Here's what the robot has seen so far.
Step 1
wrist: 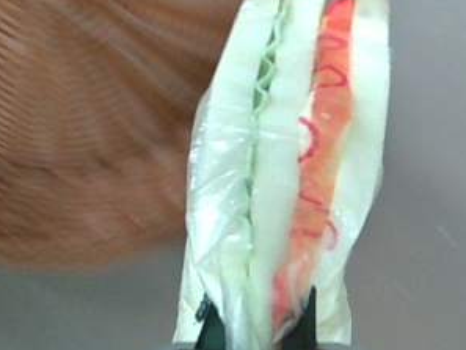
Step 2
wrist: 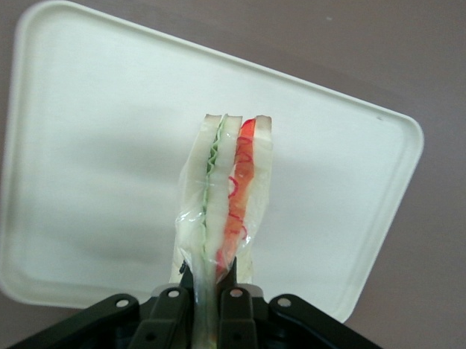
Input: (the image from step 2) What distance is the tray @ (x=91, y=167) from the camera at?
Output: 25.6 cm
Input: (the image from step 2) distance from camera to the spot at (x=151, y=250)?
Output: 28.6 cm
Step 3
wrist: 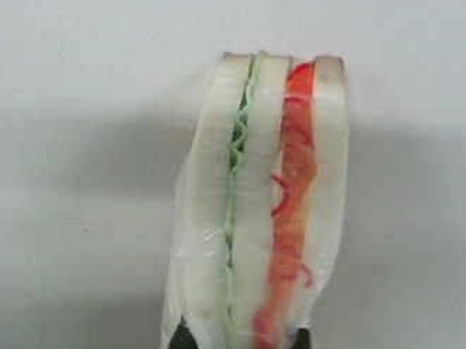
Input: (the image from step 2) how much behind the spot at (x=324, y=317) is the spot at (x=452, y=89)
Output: 20.0 cm
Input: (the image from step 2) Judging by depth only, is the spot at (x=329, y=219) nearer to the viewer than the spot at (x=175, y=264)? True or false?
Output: False
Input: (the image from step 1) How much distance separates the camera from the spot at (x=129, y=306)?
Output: 38.6 cm
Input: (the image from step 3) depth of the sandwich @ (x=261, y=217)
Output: 14.9 cm
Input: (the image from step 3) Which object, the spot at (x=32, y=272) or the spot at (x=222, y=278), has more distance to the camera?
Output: The spot at (x=32, y=272)
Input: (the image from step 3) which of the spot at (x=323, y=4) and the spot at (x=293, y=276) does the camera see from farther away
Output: The spot at (x=323, y=4)
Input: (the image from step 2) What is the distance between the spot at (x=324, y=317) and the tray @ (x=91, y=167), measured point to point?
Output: 22.9 cm
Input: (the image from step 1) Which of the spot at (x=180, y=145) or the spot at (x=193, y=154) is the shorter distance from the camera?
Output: The spot at (x=193, y=154)
